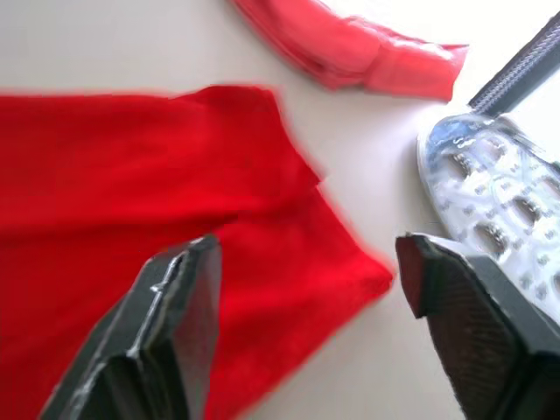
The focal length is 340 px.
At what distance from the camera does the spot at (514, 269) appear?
20.2 cm
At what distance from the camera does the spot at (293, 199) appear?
17.9 cm
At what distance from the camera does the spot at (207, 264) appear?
8.1 cm
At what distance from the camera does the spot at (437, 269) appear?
7.9 cm
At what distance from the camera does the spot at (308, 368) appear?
13.5 cm
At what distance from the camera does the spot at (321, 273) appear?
16.2 cm
